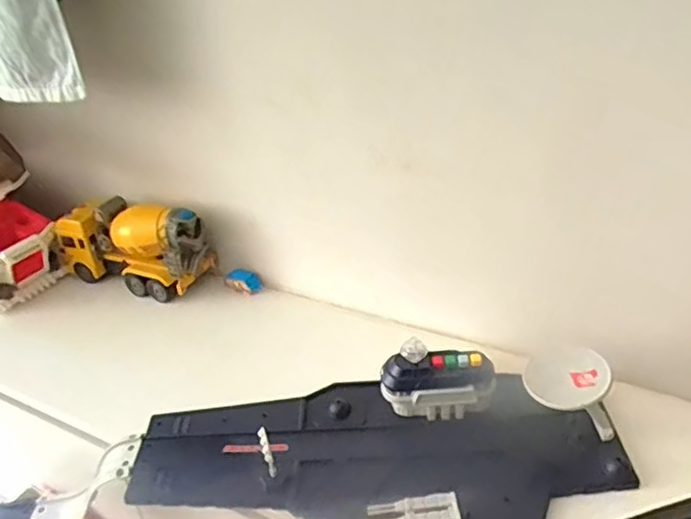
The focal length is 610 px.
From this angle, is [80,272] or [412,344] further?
[80,272]

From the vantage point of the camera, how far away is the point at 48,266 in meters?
0.932

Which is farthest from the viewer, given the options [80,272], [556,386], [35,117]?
[80,272]

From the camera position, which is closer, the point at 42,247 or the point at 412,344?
the point at 412,344

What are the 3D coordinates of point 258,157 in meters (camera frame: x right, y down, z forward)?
(-0.121, -0.143, 0.851)

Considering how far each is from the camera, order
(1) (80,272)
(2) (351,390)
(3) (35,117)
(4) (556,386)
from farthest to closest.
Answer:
1. (1) (80,272)
2. (3) (35,117)
3. (2) (351,390)
4. (4) (556,386)

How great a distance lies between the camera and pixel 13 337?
1087mm

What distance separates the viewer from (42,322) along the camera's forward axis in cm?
105.3

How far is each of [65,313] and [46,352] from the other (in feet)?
0.530

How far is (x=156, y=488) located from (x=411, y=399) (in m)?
0.295

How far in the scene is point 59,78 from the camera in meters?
0.732

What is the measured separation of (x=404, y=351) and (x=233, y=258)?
45.9cm

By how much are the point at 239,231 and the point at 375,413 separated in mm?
416

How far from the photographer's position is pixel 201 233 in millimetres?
875

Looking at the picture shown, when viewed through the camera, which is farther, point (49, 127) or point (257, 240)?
point (257, 240)

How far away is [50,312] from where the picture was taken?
3.378ft

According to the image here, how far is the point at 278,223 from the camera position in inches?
37.66

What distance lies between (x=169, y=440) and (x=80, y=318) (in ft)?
1.517

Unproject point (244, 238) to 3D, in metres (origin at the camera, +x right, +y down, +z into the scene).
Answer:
(-0.166, -0.034, 1.009)

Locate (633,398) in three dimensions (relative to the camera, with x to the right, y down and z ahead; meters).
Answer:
(0.317, 0.152, 0.673)

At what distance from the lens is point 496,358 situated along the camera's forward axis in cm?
78.9

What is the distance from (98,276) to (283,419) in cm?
43.1

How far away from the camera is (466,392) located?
688mm
